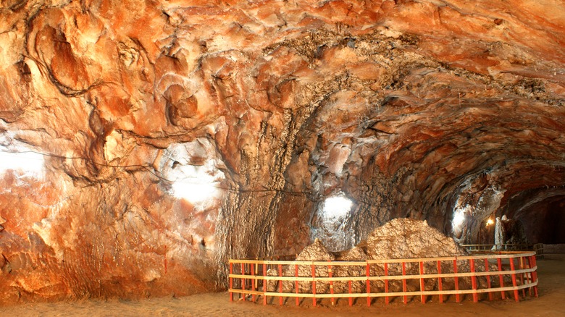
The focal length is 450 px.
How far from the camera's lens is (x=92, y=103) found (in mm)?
9750

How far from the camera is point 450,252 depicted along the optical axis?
31.5ft

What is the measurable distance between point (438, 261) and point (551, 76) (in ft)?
15.9

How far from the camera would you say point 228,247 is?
11.8 m

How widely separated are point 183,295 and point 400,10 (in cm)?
781

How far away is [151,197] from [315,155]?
245 inches

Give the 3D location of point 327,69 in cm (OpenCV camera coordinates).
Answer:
(111, -223, 1130)

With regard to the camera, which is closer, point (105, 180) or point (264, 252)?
point (105, 180)

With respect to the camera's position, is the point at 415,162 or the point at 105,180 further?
the point at 415,162

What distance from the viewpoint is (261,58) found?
10688 millimetres

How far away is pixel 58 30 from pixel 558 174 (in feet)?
76.1

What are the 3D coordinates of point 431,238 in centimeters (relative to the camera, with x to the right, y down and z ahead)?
(323, 174, 984)

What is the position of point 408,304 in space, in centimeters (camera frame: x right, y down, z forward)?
(244, 284, 880)

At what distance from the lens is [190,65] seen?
34.4 feet

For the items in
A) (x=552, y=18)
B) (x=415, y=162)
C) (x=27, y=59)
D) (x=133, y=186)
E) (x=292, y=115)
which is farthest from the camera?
(x=415, y=162)

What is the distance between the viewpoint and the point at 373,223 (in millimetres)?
18328

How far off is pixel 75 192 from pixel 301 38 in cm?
586

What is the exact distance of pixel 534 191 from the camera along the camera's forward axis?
28938 millimetres

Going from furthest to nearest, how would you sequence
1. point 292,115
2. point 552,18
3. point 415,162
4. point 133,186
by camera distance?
point 415,162
point 292,115
point 133,186
point 552,18

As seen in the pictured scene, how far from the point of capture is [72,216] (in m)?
9.45

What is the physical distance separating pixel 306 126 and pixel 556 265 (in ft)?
40.6

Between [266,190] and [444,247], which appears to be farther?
[266,190]

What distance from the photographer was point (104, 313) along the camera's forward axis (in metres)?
8.44
